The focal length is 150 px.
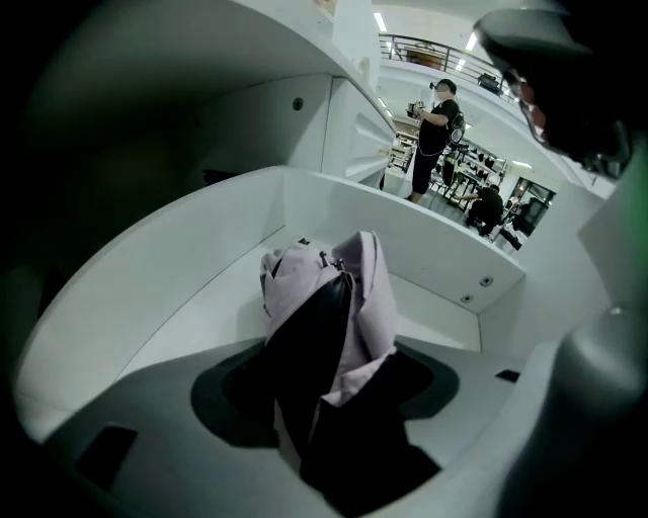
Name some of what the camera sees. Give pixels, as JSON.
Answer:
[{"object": "pale pink folded fabric umbrella", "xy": [367, 289]}]

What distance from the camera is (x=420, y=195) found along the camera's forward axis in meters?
1.451
